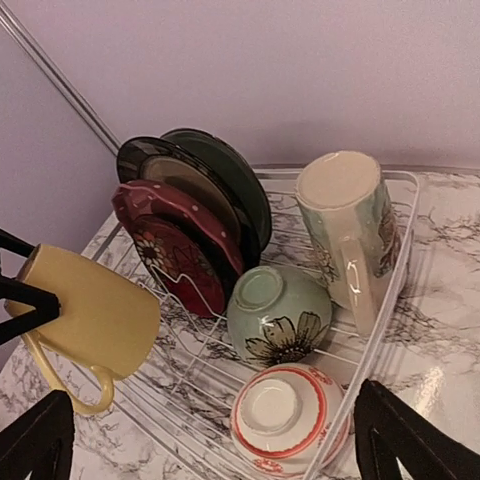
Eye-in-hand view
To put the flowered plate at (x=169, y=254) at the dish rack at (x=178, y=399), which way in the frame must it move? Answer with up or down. down
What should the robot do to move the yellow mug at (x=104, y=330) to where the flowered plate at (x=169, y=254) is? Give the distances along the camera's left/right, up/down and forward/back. right 22 millimetres, up 43 millimetres and forward 214 millimetres
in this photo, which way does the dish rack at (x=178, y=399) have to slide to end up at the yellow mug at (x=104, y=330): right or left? left
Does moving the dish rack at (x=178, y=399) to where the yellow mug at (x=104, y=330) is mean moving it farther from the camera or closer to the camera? closer
